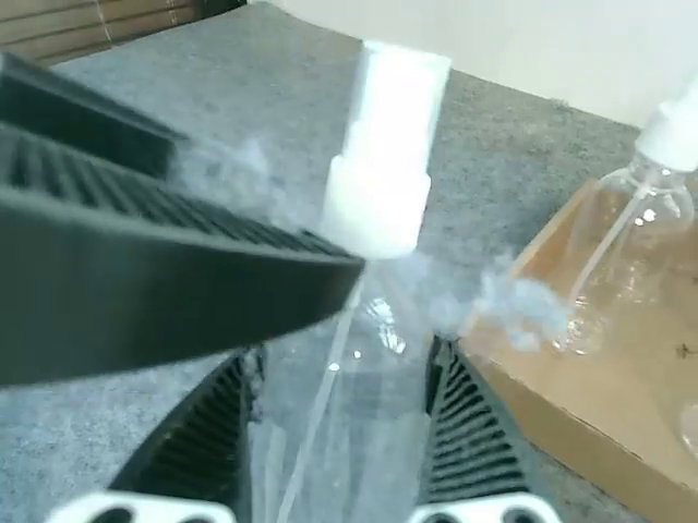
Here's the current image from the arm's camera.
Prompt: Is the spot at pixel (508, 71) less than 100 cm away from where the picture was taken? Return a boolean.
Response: true

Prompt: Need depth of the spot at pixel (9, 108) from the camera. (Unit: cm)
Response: 8.3 cm, roughly.

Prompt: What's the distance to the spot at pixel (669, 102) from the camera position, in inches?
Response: Depth: 6.9 in.

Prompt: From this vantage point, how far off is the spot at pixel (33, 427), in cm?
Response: Around 23.1 cm.

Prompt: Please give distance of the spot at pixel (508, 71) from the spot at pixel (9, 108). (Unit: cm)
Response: Roughly 44.7 cm.

